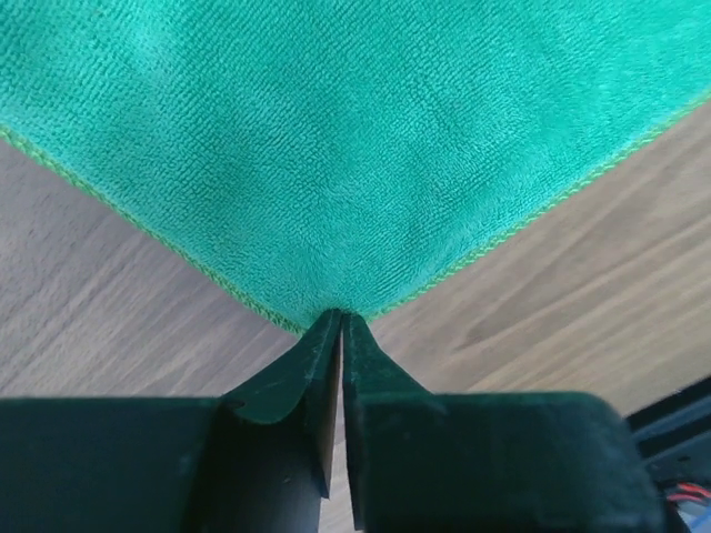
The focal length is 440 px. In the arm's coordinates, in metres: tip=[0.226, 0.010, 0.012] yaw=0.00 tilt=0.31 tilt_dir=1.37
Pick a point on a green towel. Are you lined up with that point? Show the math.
Green towel: pixel (329, 152)
Where the gripper would land: (341, 320)
Offset right in the picture ≈ -0.002 m
Offset up in the picture ≈ 0.058 m
Picture right, in the arm's axes = (cos(yaw), sin(yaw)) = (cos(0.00), sin(0.00)) = (1.000, 0.000)
Picture up, in the arm's axes = (-sin(yaw), cos(yaw)) = (0.000, 1.000)
Move = offset right · picture right + offset up · picture up = -0.002 · (1.000, 0.000) + 0.058 · (0.000, 1.000) = (-0.002, 0.058) m
Target = tip + move = (0.226, 0.010) + (-0.002, 0.058) = (0.224, 0.068) m
Length of the move = √((-0.002)² + 0.058²) = 0.058 m
Lined up (within 0.02 m)? 0.058 ≥ 0.02, so no
